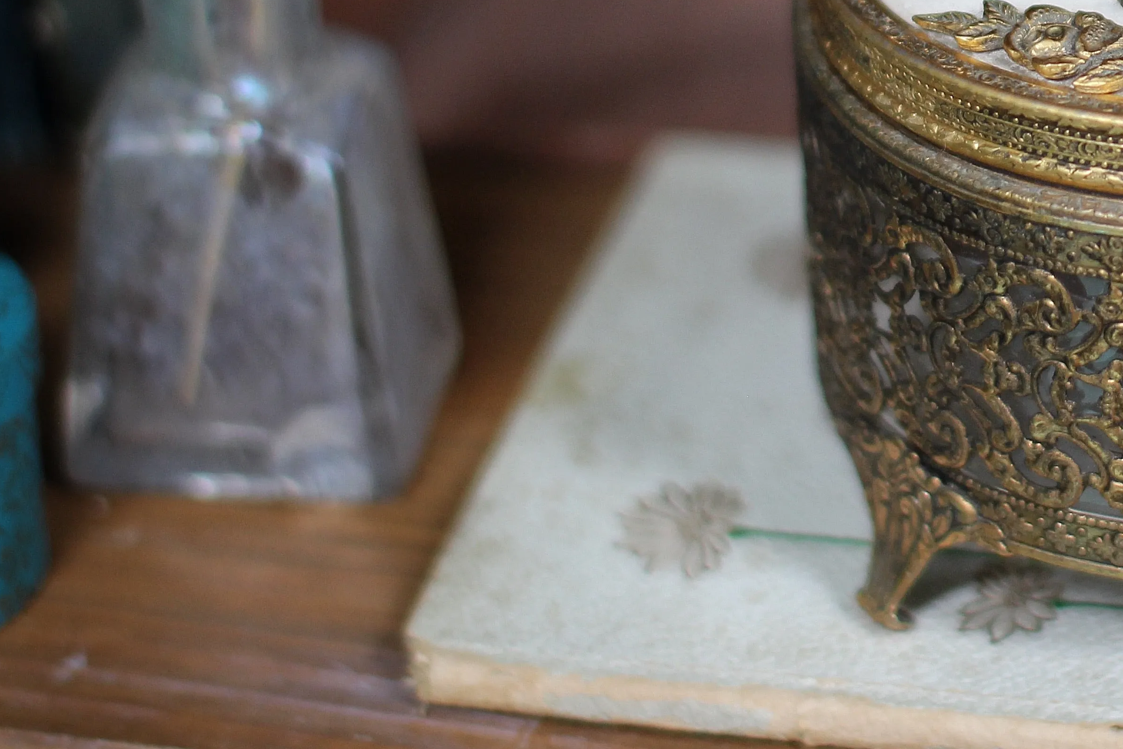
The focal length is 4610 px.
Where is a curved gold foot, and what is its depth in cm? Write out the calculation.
Position in the image: (902, 520)
Edge pixels: (897, 440), (909, 628)
Size in the image = √((909 - 897)² + (628 - 440)²) = 188 px
True size ≈ 2.3 cm
Distance from the camera = focal length · true size / size in the image = 4610 · 2.3 / 188 = 56.4 cm
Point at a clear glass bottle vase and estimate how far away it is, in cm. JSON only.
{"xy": [250, 219], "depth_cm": 60.6}
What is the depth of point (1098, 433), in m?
0.545
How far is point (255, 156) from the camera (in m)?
0.604
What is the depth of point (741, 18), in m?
0.722
